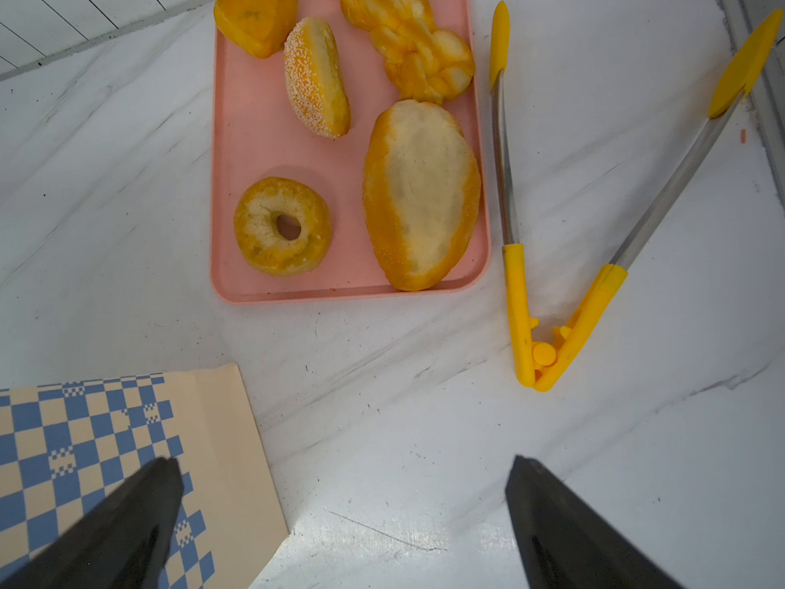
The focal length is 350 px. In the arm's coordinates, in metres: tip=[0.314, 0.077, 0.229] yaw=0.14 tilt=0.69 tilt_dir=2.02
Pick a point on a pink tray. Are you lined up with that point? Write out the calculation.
Pink tray: at (262, 141)
Going straight down, the gripper lands at: (404, 393)
Gap right in the picture ≈ -0.144 m
Gap up in the picture ≈ 0.236 m
Picture right, in the arm's axes = (cos(yaw), sin(yaw)) = (cos(0.14), sin(0.14)) = (0.990, 0.140)
Picture up, in the arm's axes = (-sin(yaw), cos(yaw)) = (-0.140, 0.990)
Move = gap right × picture right + gap up × picture up = -0.144 × (0.990, 0.140) + 0.236 × (-0.140, 0.990) = (-0.176, 0.213) m
New position = tip + move = (0.314, 0.077) + (-0.176, 0.213) = (0.138, 0.290) m
Distance to move = √((-0.176)² + 0.213²) = 0.276 m
Lined up (within 0.02 m)? 0.276 ≥ 0.02, so no
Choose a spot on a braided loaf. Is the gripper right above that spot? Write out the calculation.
Braided loaf: at (427, 55)
Going straight down, the gripper lands at: (404, 393)
Gap right in the picture ≈ 0.029 m
Gap up in the picture ≈ 0.275 m
Picture right, in the arm's axes = (cos(yaw), sin(yaw)) = (cos(0.14), sin(0.14)) = (0.990, 0.140)
Picture up, in the arm's axes = (-sin(yaw), cos(yaw)) = (-0.140, 0.990)
Move = gap right × picture right + gap up × picture up = 0.029 × (0.990, 0.140) + 0.275 × (-0.140, 0.990) = (-0.010, 0.276) m
New position = tip + move = (0.314, 0.077) + (-0.010, 0.276) = (0.304, 0.353) m
Distance to move = √((-0.010)² + 0.276²) = 0.276 m
Lined up (within 0.02 m)? 0.276 ≥ 0.02, so no
